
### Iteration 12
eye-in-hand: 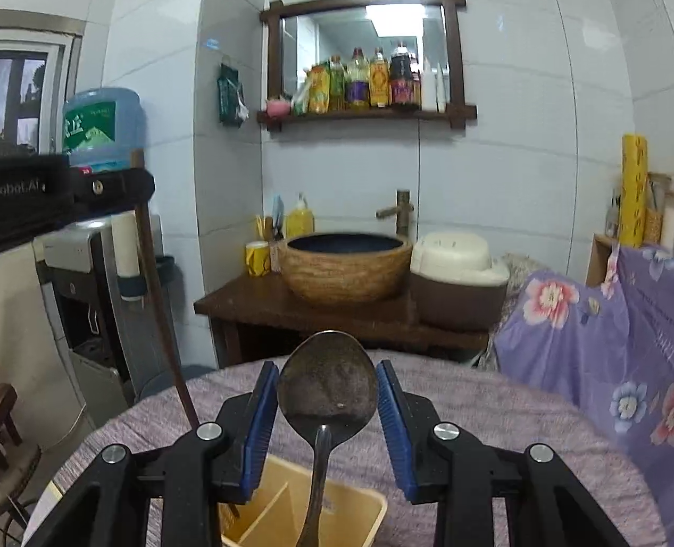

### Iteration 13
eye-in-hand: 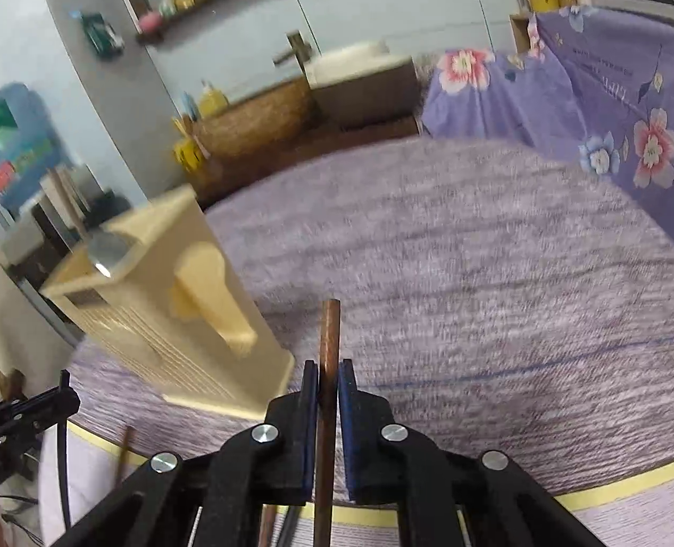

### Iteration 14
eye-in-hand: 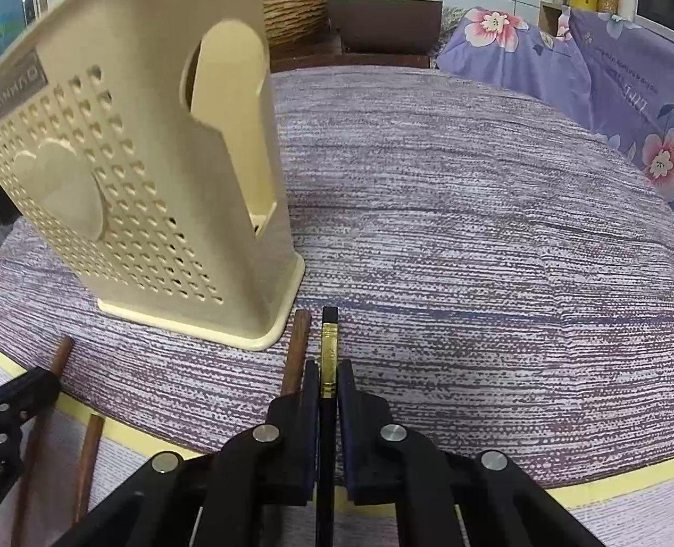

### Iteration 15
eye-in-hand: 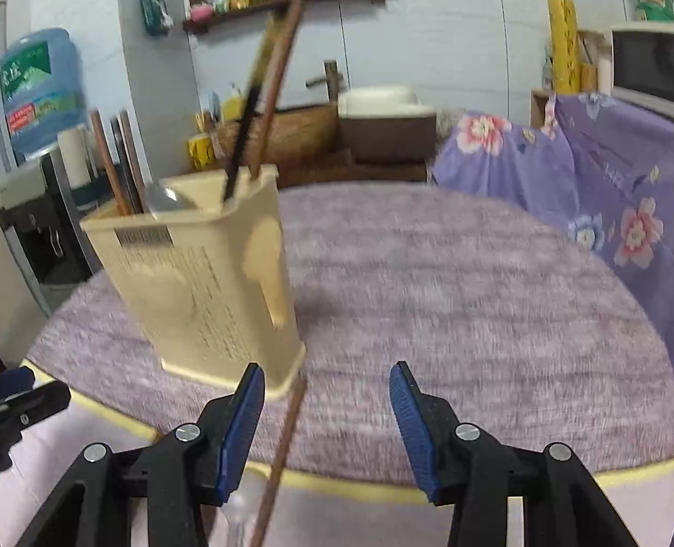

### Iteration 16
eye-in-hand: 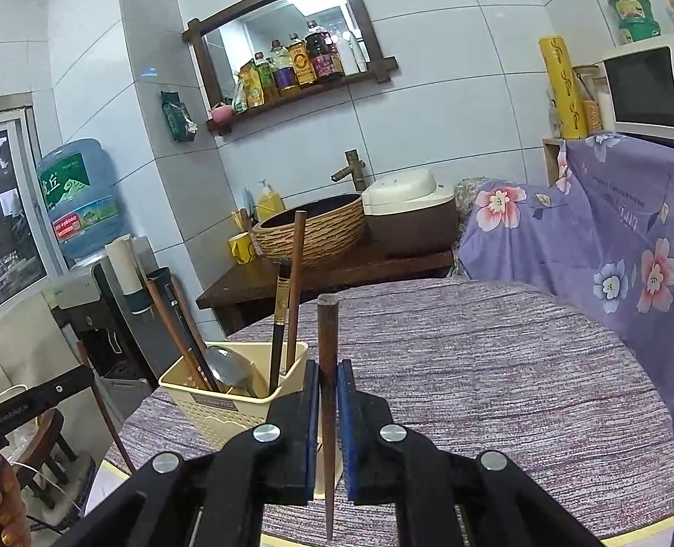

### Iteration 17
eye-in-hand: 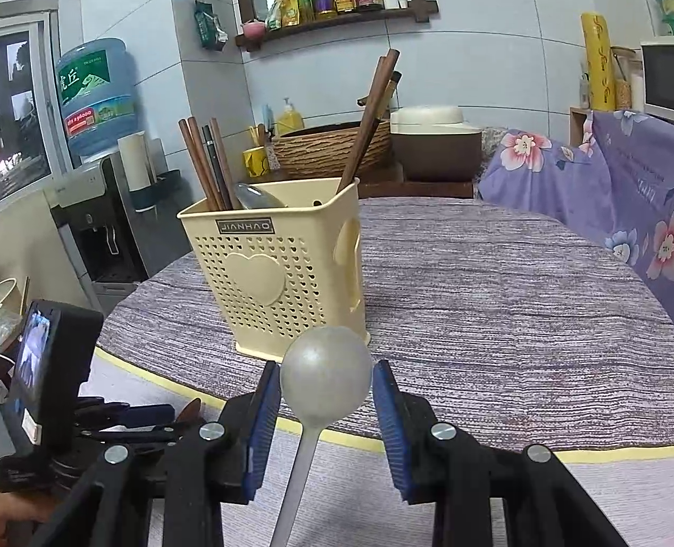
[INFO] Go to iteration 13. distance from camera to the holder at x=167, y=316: 5.7 inches.
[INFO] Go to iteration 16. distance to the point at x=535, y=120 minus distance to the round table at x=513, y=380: 25.2 inches.
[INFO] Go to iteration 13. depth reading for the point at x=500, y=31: 31.5 inches.
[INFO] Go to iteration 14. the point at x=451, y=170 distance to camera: 9.2 inches.
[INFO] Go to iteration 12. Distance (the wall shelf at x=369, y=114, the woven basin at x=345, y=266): 21.5 inches.
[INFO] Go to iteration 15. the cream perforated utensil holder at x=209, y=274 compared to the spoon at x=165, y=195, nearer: The cream perforated utensil holder.
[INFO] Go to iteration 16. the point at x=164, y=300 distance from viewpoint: 11.8 inches.
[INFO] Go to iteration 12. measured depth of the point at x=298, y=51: 41.5 inches.
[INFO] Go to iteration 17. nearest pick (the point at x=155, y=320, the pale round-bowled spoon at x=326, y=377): The pale round-bowled spoon at x=326, y=377.
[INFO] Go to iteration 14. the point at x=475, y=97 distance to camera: 13.3 inches.
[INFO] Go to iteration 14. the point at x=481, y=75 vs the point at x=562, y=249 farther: The point at x=481, y=75.
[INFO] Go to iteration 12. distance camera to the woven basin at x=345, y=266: 30.3 inches.
